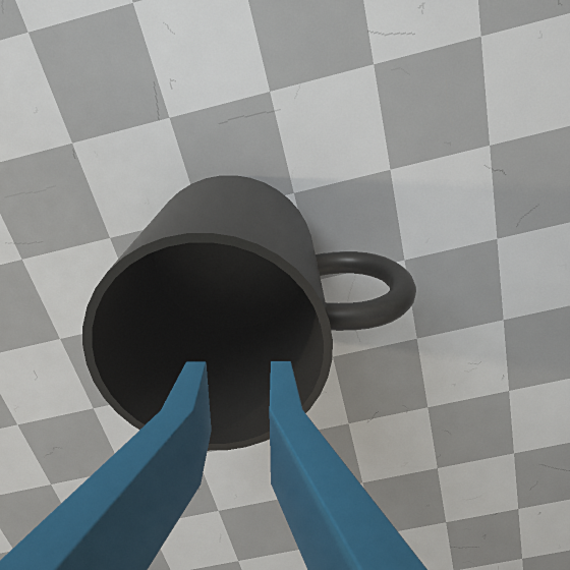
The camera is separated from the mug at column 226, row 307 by 25 cm.
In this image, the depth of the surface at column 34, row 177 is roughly 23 cm.
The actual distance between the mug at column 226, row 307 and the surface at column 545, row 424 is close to 20 cm.
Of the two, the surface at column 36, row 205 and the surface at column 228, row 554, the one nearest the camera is the surface at column 36, row 205.
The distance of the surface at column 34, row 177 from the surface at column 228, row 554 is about 26 cm.
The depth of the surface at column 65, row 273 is 25 cm.
